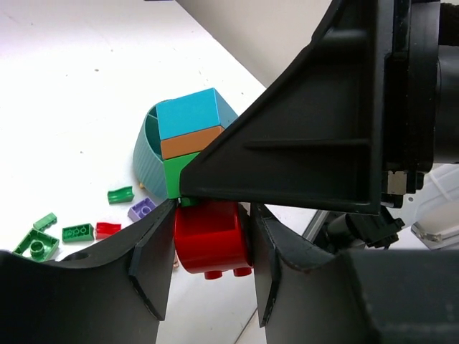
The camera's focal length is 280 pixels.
- In 'the small purple brick near (139, 211) is ___ the camera than the red lego near (209, 236)', which phrase, farther from or closer to, would make the sentence right?
- Farther from.
- Towing the small purple brick near (139, 211) and the red lego near (209, 236) away from the lens together, is the red lego near (209, 236) the trailing one?
- Yes.
- If a divider is placed between the small purple brick near (139, 211) and the red lego near (209, 236), on which side of it in the image does the red lego near (209, 236) end up, left or right?
- Right.
- Which direction, right or left from the camera's perspective, does the small purple brick near (139, 211) travel if someone pushes it directly toward the red lego near (209, 236)?
- Right.
